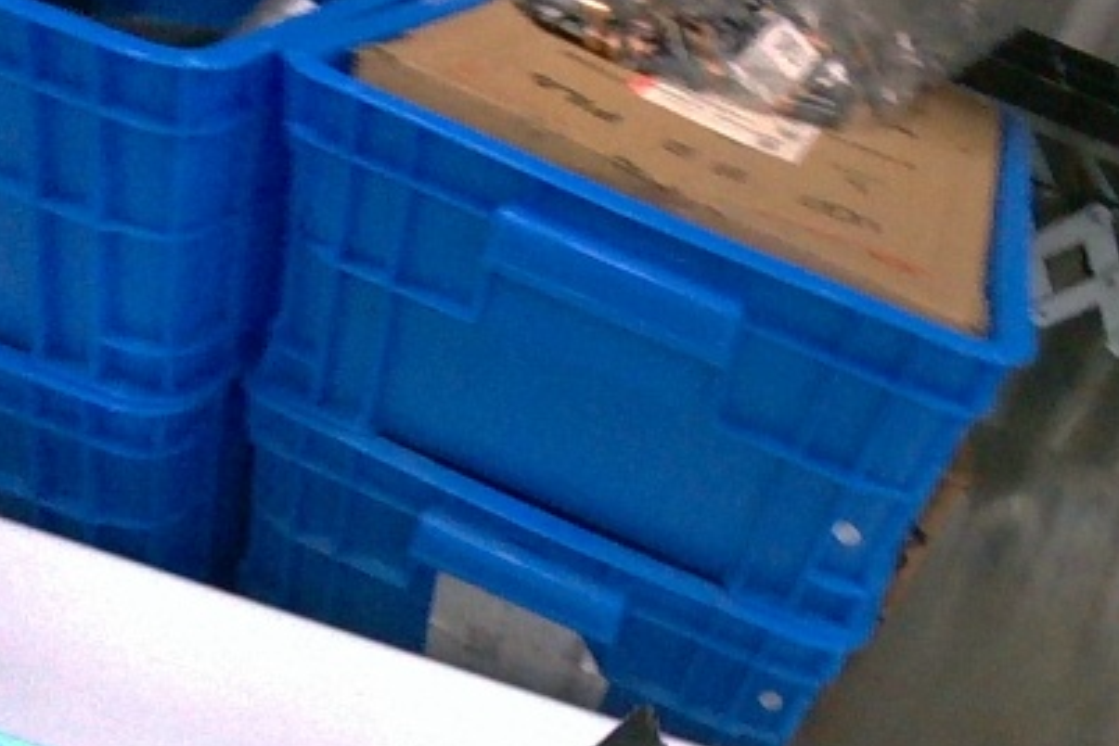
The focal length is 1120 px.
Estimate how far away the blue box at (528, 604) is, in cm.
52.9
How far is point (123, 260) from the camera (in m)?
0.43
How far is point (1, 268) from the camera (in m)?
0.44
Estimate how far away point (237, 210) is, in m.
0.45
